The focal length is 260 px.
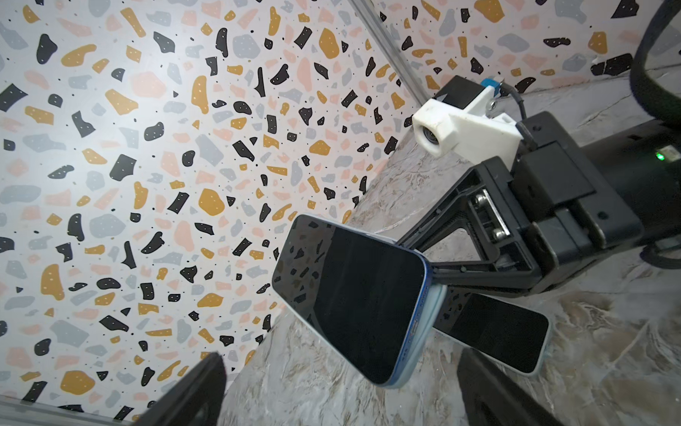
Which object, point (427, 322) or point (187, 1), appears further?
point (187, 1)

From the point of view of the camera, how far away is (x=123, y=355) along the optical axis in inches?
24.63

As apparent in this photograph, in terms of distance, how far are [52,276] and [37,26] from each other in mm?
458

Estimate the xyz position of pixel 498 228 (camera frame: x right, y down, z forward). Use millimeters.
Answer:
(85, 8, 137)

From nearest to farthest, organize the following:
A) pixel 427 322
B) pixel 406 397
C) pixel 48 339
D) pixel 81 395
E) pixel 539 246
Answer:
1. pixel 539 246
2. pixel 427 322
3. pixel 406 397
4. pixel 48 339
5. pixel 81 395

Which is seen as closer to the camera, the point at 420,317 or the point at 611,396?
the point at 420,317

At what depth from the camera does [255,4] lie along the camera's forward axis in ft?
1.99

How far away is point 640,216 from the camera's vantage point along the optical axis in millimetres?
120

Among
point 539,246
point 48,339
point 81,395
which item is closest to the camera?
point 539,246

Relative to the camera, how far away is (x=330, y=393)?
1.554 ft

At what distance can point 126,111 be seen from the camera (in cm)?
55.5

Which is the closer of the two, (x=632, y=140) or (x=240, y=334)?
(x=632, y=140)

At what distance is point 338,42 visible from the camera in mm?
698

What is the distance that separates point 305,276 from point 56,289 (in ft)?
2.23

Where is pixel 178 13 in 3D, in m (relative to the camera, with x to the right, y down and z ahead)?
(-0.346, -0.399, 0.558)

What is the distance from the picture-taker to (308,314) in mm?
202

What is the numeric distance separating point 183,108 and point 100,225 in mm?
304

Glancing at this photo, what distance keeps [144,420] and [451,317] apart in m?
0.40

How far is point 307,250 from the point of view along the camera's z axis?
0.23 m

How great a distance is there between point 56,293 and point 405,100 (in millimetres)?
995

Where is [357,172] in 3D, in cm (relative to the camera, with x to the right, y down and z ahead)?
(5.4, -11.7, 80.4)

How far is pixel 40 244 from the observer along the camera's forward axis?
52.8 cm

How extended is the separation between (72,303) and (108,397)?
0.819 ft
